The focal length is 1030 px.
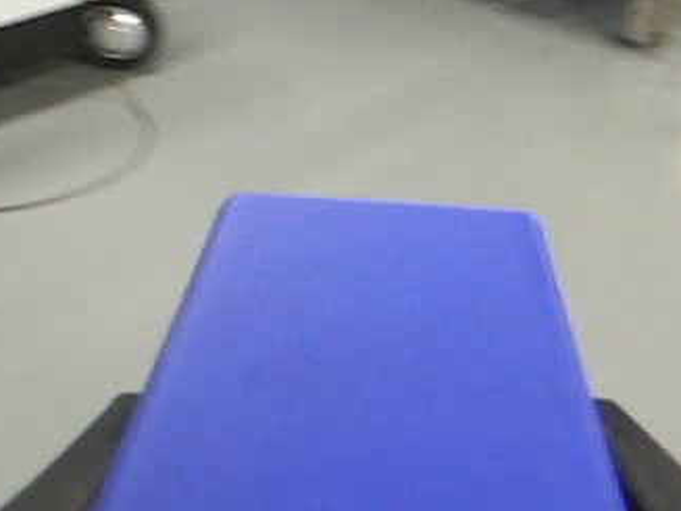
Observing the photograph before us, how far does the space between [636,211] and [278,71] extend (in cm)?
91.3

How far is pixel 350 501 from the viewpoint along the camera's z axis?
8.8 centimetres

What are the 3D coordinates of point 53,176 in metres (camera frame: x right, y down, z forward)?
(-0.549, -0.153, 1.992)

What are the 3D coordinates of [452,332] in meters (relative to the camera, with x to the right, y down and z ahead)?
(0.012, 0.008, 0.113)

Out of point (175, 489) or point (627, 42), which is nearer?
point (175, 489)

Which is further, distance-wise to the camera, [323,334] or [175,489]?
[323,334]

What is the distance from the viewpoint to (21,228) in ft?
6.052

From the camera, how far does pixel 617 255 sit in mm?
1954

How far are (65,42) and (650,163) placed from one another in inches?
52.58

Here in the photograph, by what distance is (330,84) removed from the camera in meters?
2.429

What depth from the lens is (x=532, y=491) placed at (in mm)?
91

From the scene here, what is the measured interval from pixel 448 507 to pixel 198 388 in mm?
28

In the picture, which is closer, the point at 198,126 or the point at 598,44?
the point at 198,126

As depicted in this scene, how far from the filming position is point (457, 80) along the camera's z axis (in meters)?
2.515

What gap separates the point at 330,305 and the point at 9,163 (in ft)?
6.610

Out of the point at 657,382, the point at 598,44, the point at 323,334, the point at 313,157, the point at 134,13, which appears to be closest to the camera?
the point at 323,334

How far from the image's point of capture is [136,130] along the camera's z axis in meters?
2.171

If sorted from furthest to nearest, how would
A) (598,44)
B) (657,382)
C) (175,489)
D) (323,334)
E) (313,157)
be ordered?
(598,44), (313,157), (657,382), (323,334), (175,489)

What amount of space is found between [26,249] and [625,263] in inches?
42.74

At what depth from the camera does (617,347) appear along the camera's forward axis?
172.7 cm

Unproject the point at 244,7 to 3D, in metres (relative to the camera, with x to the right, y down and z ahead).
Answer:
(-0.256, -0.668, 2.759)

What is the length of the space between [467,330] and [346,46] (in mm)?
2555

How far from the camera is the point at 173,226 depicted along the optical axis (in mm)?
1894
